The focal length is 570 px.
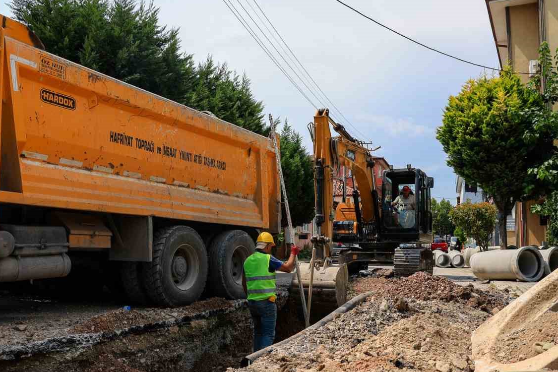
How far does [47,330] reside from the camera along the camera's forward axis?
5090mm

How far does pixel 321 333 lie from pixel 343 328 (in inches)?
13.1

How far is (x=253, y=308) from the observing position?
665 centimetres

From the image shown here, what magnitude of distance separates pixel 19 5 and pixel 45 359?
406 inches

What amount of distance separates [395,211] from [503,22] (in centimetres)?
1054

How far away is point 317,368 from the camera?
14.0ft

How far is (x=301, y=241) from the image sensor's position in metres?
28.6

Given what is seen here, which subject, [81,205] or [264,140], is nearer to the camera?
[81,205]

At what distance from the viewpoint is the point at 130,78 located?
12501mm

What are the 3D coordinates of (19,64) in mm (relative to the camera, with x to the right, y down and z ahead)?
(-2397, -1116, 5209)

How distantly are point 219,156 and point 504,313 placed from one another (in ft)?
14.6

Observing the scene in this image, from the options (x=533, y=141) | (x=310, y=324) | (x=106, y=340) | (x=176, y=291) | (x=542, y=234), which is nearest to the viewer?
(x=106, y=340)

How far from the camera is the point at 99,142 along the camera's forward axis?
606 centimetres

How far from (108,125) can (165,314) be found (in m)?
2.20

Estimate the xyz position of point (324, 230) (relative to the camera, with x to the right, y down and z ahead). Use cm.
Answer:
(80, 78, 996)

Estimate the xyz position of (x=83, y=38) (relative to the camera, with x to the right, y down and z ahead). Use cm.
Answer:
(-425, -319, 1234)

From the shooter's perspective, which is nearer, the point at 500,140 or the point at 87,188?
the point at 87,188

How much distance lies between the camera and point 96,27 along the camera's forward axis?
12261mm

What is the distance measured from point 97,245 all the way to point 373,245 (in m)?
7.79

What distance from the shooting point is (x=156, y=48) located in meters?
13.4

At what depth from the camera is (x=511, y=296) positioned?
938cm

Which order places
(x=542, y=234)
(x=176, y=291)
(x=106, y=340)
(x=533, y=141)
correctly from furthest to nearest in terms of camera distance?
(x=542, y=234), (x=533, y=141), (x=176, y=291), (x=106, y=340)

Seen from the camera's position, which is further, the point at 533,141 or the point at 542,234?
the point at 542,234
